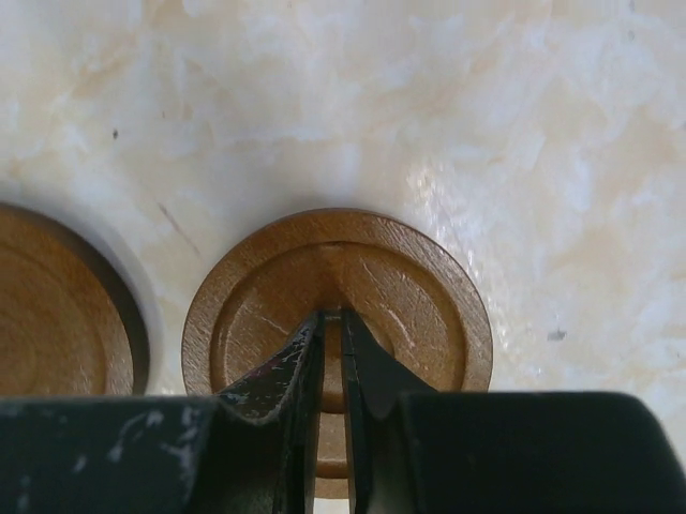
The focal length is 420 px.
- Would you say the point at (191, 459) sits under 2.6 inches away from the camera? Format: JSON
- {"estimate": true}
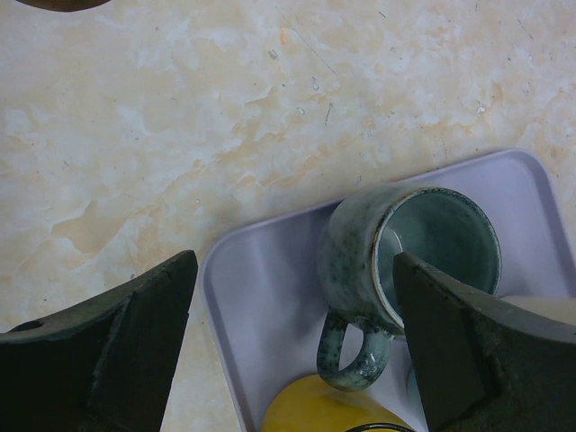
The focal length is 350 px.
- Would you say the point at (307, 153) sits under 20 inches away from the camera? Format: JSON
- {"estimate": true}
